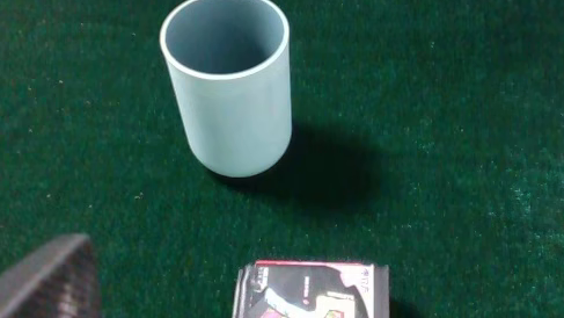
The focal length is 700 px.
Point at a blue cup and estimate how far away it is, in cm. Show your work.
Pixel: (227, 79)
Edge pixels: (172, 85), (289, 83)
Apparent size = √((289 − 172)² + (85 − 83)²) = 117 px
Physical size ≈ 6.6 cm
Distance from the camera = focal length × physical size / apparent size = 700 × 6.6 / 117 = 39.5 cm
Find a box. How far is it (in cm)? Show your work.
Pixel: (312, 312)
Edge pixels: (233, 314), (389, 314)
Apparent size = 389 − 233 = 156 px
Physical size ≈ 7.8 cm
Distance from the camera = focal length × physical size / apparent size = 700 × 7.8 / 156 = 35.0 cm
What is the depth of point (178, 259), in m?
0.413
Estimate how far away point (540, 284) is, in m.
0.404
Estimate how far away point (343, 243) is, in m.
0.421
